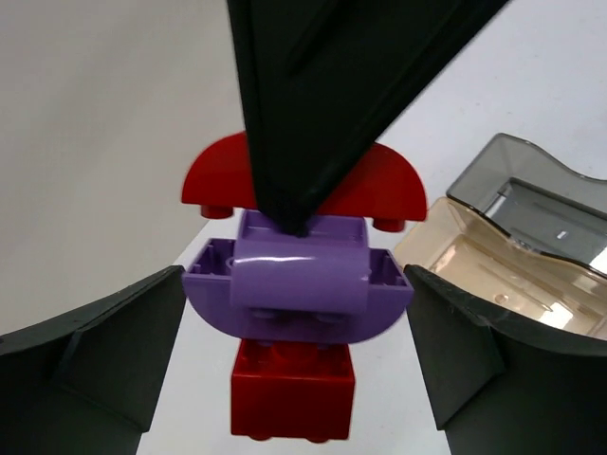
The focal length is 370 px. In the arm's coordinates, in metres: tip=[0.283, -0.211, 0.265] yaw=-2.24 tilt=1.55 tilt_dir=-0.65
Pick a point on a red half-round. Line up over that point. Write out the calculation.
Red half-round: pixel (213, 179)
Where the gripper would land: (463, 399)
Error right in the image ≈ 0.021 m (measured parallel to the ground, though from here the point appears left of the landing spot)
Error up in the image ≈ -0.010 m (measured parallel to the ground, though from here the point appears above the landing spot)
Image right, in the arm's axes = (cos(yaw), sin(yaw)) = (cos(-2.24), sin(-2.24)) = (-0.620, -0.784)
Image up, in the arm's axes = (-sin(yaw), cos(yaw)) = (0.784, -0.620)
Move = error right × image right + error up × image up = 0.021 × (-0.620, -0.784) + (-0.010) × (0.784, -0.620) = (-0.021, -0.010) m
Goal = tip + move = (0.283, -0.211) + (-0.021, -0.010) = (0.262, -0.221) m
Distance to move = √((-0.021)² + (-0.010)²) = 0.023 m
Lined up before moving (within 0.02 m)? 0.023 ≥ 0.02, so no
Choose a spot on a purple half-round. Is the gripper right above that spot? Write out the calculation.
Purple half-round: pixel (299, 289)
Where the gripper would land: (463, 399)
Error right in the image ≈ 0.033 m (measured parallel to the ground, though from here the point appears left of the landing spot)
Error up in the image ≈ -0.037 m (measured parallel to the ground, though from here the point appears above the landing spot)
Image right, in the arm's axes = (cos(yaw), sin(yaw)) = (cos(-2.24), sin(-2.24)) = (-0.620, -0.784)
Image up, in the arm's axes = (-sin(yaw), cos(yaw)) = (0.784, -0.620)
Move = error right × image right + error up × image up = 0.033 × (-0.620, -0.784) + (-0.037) × (0.784, -0.620) = (-0.049, -0.003) m
Goal = tip + move = (0.283, -0.211) + (-0.049, -0.003) = (0.234, -0.214) m
Distance to move = √((-0.049)² + (-0.003)²) = 0.049 m
Lined up (within 0.02 m)? 0.049 ≥ 0.02, so no
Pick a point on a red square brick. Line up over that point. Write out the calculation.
Red square brick: pixel (292, 390)
Where the gripper would land: (463, 399)
Error right in the image ≈ 0.018 m (measured parallel to the ground, though from here the point appears left of the landing spot)
Error up in the image ≈ -0.052 m (measured parallel to the ground, though from here the point appears above the landing spot)
Image right, in the arm's axes = (cos(yaw), sin(yaw)) = (cos(-2.24), sin(-2.24)) = (-0.620, -0.784)
Image up, in the arm's axes = (-sin(yaw), cos(yaw)) = (0.784, -0.620)
Move = error right × image right + error up × image up = 0.018 × (-0.620, -0.784) + (-0.052) × (0.784, -0.620) = (-0.052, 0.018) m
Goal = tip + move = (0.283, -0.211) + (-0.052, 0.018) = (0.231, -0.193) m
Distance to move = √((-0.052)² + 0.018²) = 0.055 m
Lined up before moving (within 0.02 m)? 0.055 ≥ 0.02, so no
